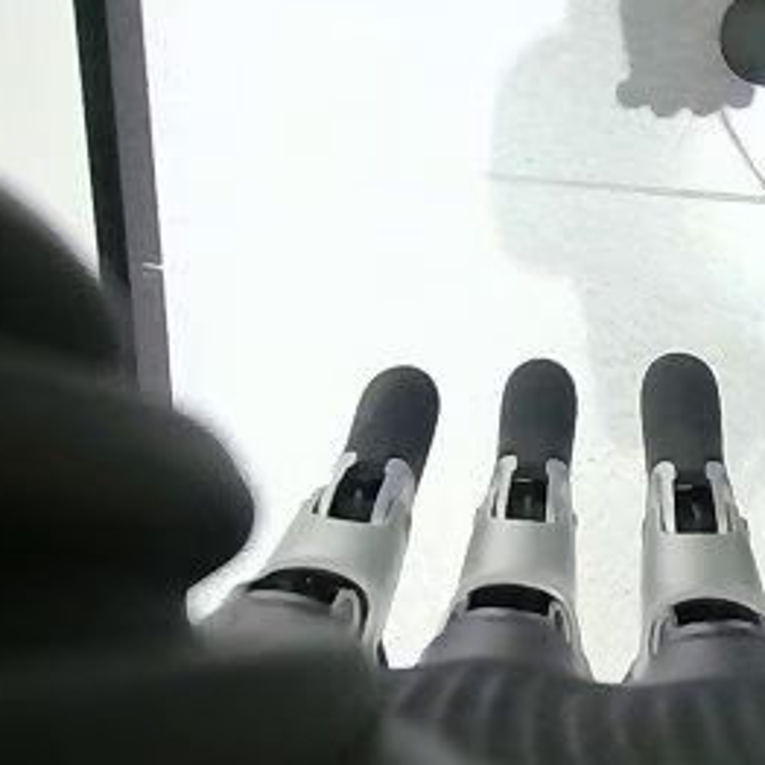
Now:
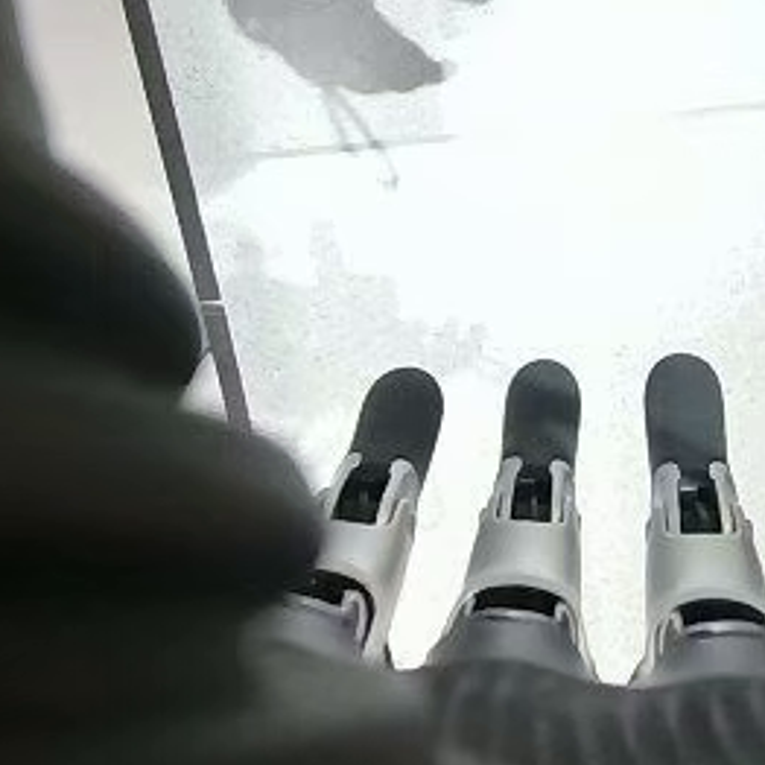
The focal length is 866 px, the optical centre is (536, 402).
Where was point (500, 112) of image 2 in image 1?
[440, 152]
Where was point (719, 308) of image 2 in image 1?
[621, 365]
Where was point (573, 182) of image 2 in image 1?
[497, 225]
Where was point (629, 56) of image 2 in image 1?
[557, 119]
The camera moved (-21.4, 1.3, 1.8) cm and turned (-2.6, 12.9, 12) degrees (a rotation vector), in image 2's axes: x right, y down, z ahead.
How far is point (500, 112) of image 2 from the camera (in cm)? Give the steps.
In image 1: (440, 152)
Lens distortion: small
Without the rotation = (440, 152) rotated by (2.6, -12.9, -12) degrees = (173, 141)
Parallax in x = 173 - 500 = -327 px
Pixels from centre = 173 - 536 = -363 px
Depth = (focal length * move right - pixels from centre * move ahead) / parallax = (866 * (-21.4) - (-363) * 1.8) / (-327) = (-18532.4 - (-653.4)) / (-327) = -17879 / (-327) = 54.7 cm
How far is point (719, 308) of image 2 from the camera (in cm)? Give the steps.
In image 1: (621, 365)
Lens distortion: small
Without the rotation = (621, 365) rotated by (2.6, -12.9, -12) degrees = (413, 329)
Parallax in x = 413 - 719 = -306 px
Pixels from centre = 413 - 536 = -123 px
Depth = (focal length * move right - pixels from centre * move ahead) / parallax = (866 * (-21.4) - (-123) * 1.8) / (-306) = (-18532.4 - (-221.4)) / (-306) = -18311 / (-306) = 59.8 cm
